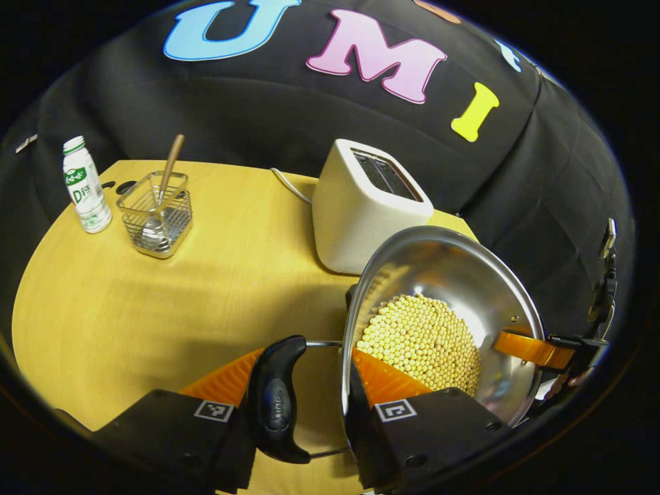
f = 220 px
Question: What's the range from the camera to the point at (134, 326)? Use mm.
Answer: The depth is 177 mm.

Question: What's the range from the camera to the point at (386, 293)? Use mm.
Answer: The depth is 207 mm.

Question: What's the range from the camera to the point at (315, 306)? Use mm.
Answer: The depth is 306 mm.

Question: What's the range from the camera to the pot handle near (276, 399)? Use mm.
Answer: The depth is 74 mm.

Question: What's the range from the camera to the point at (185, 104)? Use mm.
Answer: The depth is 365 mm.

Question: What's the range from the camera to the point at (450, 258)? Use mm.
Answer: The depth is 227 mm.

